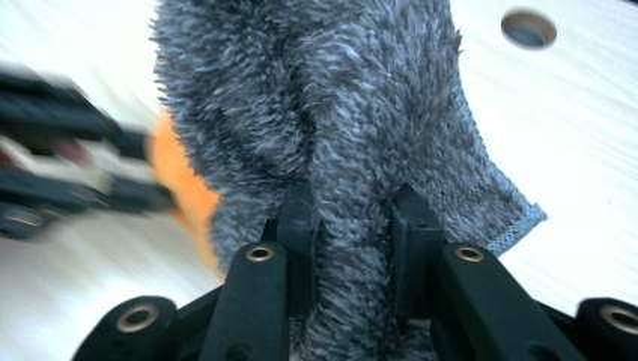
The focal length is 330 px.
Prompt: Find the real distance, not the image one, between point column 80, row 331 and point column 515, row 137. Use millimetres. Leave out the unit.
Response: 340

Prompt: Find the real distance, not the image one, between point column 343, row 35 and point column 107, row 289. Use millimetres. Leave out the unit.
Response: 231

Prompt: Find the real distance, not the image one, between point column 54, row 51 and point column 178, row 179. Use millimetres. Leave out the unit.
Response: 251

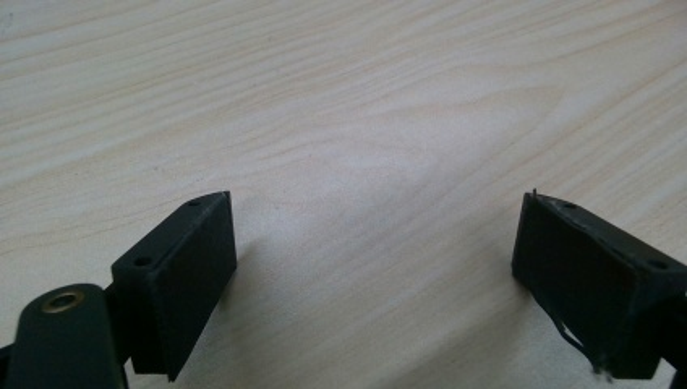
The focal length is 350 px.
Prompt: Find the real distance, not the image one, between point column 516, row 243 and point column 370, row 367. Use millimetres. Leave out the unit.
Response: 52

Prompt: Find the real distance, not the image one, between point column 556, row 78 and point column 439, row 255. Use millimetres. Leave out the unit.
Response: 90

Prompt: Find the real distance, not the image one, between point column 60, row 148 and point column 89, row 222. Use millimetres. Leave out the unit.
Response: 36

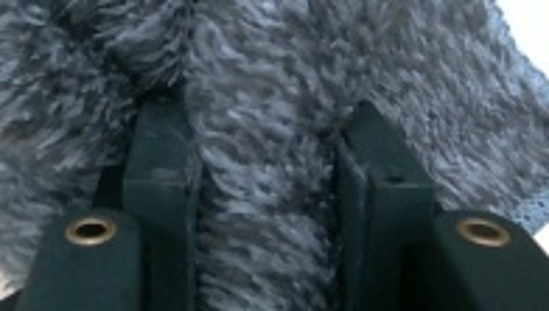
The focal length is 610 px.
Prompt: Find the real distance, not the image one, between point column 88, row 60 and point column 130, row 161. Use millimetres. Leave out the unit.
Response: 17

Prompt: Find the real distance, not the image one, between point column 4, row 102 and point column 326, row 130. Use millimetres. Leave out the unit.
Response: 44

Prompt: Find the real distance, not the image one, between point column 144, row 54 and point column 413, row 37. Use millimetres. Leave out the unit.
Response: 57

